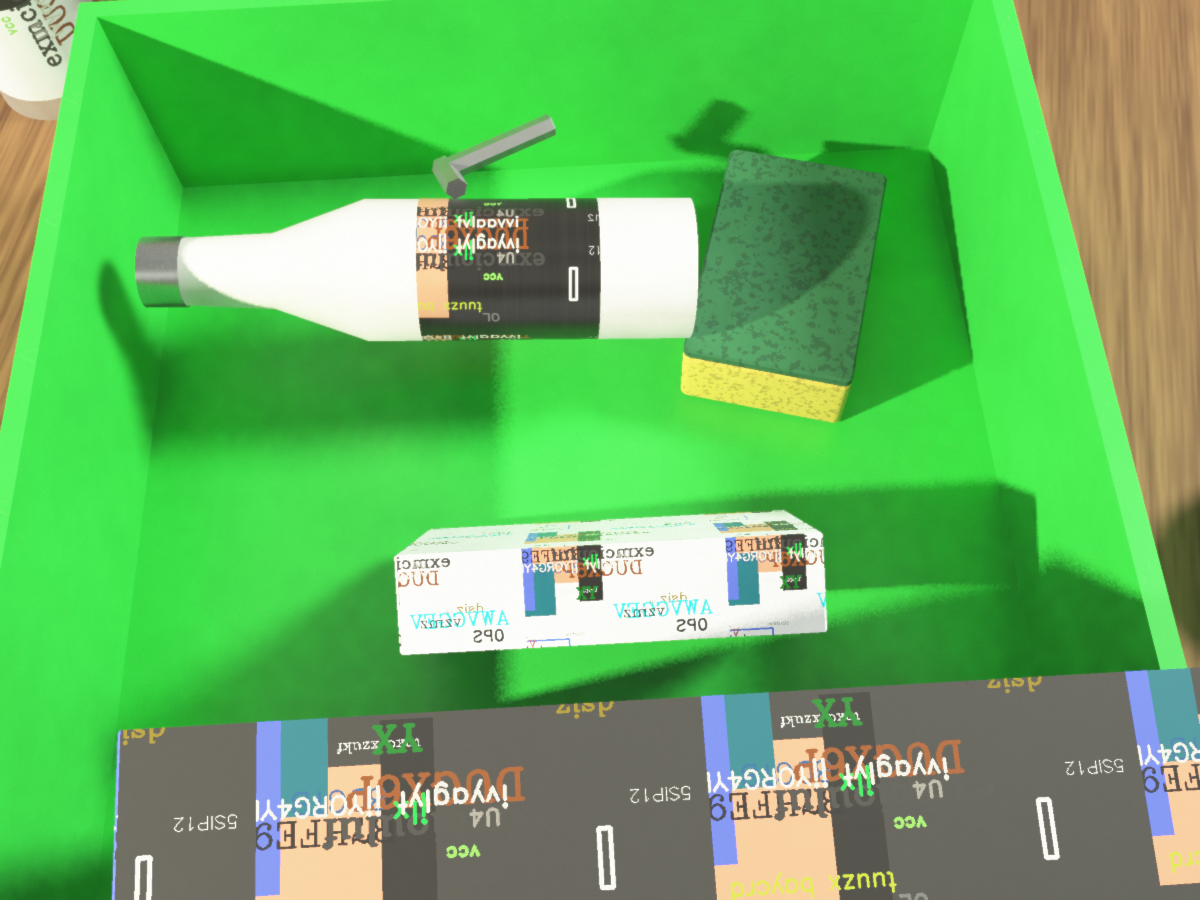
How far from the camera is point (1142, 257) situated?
623 mm

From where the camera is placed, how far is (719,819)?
316 mm

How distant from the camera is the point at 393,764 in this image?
12.43 inches

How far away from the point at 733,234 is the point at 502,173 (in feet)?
0.45

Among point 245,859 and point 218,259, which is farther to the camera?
point 218,259

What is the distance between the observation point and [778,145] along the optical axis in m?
0.65

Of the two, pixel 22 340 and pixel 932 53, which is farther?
pixel 932 53

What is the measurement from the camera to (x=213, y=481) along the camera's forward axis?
0.58 meters

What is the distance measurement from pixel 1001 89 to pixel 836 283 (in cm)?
10.5

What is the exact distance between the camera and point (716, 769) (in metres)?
0.32

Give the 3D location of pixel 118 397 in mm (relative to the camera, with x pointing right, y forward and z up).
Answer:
(-208, 551, 23)

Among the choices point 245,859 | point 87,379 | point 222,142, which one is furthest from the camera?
point 222,142

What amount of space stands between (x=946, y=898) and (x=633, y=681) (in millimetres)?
229

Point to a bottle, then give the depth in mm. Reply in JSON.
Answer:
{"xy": [451, 269], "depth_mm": 517}

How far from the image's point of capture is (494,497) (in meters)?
0.57

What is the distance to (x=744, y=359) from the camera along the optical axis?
1.815 ft

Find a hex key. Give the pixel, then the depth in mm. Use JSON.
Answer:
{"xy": [489, 153], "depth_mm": 545}

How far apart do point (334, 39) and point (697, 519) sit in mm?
268

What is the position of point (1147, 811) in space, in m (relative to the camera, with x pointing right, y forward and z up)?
(0.139, 0.322, -0.091)
